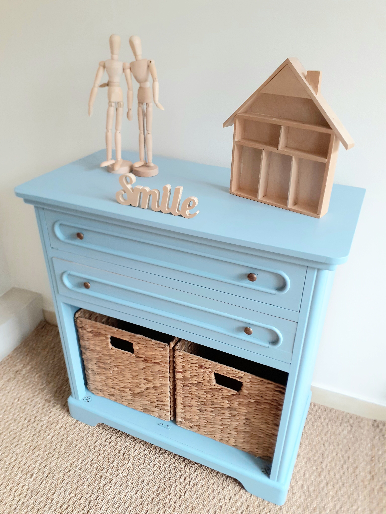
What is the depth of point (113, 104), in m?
0.957
